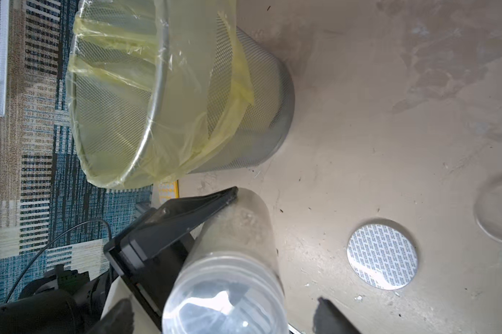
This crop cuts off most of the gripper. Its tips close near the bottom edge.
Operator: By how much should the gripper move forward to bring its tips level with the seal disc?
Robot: Looks like 19.8 centimeters.
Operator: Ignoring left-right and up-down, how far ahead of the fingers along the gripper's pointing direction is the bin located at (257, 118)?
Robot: 29.2 centimeters along the approach axis.
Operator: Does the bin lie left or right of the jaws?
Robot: That's right.
